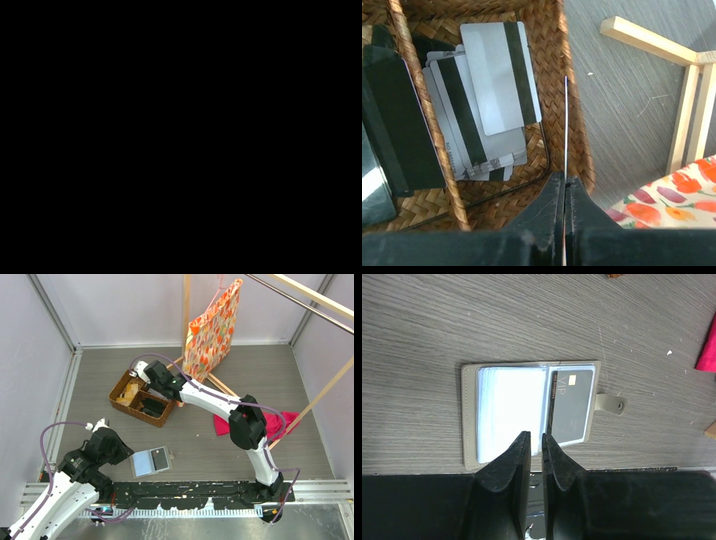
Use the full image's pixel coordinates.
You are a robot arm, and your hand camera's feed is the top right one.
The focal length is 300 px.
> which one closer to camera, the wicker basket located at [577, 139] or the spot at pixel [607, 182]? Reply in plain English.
For the wicker basket located at [577, 139] versus the spot at pixel [607, 182], closer to the camera is the wicker basket located at [577, 139].
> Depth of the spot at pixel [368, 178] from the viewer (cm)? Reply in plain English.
Along the camera's viewing axis, the spot at pixel [368, 178] is 21.9 centimetres out.
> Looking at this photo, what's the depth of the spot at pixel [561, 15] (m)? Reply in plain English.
The camera is separated from the spot at pixel [561, 15] by 0.190 metres.
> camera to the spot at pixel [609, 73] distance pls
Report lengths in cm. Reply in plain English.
The spot at pixel [609, 73] lies at roughly 30.7 centimetres from the camera.
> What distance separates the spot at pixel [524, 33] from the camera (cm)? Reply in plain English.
From where the picture was taken, the spot at pixel [524, 33] is about 25.0 centimetres away.
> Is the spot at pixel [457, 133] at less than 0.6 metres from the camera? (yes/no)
Yes
